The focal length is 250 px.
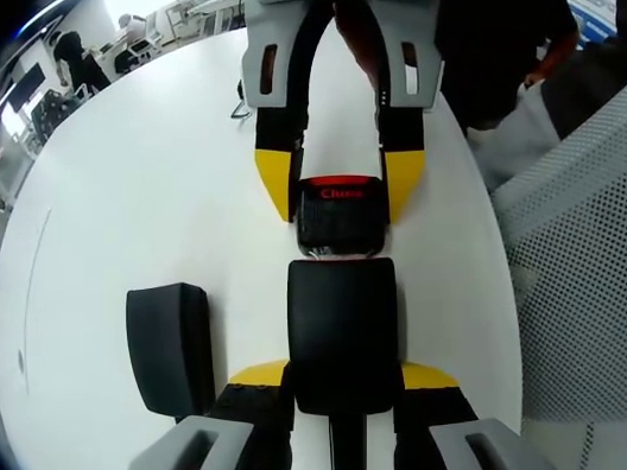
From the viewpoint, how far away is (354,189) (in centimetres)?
13.3

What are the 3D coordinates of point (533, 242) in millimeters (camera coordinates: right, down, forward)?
(153, 4, 127)

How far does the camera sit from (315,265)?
0.368ft

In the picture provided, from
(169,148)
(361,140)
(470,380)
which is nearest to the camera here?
(470,380)

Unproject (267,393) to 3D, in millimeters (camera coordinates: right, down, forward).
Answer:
(-17, 54, 74)

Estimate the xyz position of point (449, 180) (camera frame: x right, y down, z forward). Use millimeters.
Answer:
(99, -41, 164)

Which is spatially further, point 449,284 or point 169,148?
point 169,148

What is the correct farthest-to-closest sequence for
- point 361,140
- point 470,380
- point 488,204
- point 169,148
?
point 169,148
point 361,140
point 488,204
point 470,380

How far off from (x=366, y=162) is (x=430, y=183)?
5.0 centimetres

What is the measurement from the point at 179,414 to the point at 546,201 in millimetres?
262

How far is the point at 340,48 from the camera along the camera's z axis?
27.9 centimetres

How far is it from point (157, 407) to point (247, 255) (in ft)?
0.368

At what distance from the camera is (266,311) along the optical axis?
138 millimetres

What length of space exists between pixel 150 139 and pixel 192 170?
0.109 metres

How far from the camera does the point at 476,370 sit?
0.350ft

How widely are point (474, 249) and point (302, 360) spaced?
4.91 inches

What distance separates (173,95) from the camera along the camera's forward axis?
274 millimetres

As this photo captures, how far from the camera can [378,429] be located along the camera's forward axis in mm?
102

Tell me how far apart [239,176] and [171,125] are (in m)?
0.145

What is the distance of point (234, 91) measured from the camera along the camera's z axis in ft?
0.810

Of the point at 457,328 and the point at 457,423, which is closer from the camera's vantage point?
the point at 457,423

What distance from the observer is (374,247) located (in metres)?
0.130

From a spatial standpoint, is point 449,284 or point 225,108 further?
point 225,108
